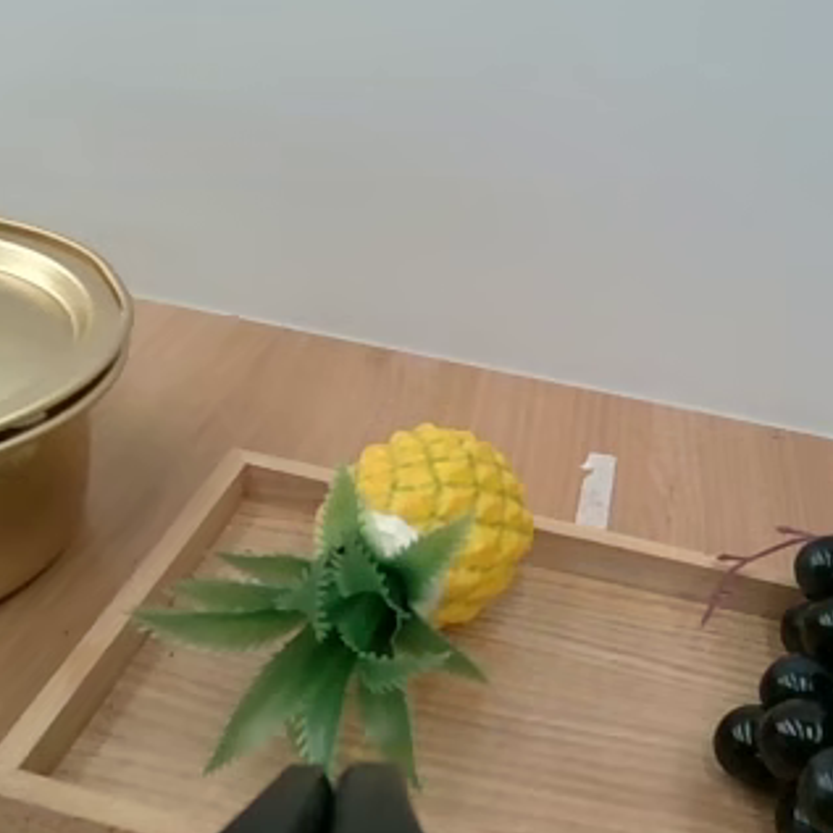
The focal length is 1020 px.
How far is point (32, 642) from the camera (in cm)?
30.6
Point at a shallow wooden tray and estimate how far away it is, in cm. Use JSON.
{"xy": [582, 813], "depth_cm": 26.8}
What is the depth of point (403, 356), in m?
0.49
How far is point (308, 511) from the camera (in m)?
0.36
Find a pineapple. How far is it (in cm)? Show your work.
Pixel: (434, 474)
Edge pixels: (405, 431), (500, 592)
Span in pixels = sqrt((500 - 405)^2 + (592 - 431)^2) = 187 px
Real span ≈ 5.5 cm
Depth = focal length * real span / span in pixels = 1020 * 5.5 / 187 = 30.0 cm
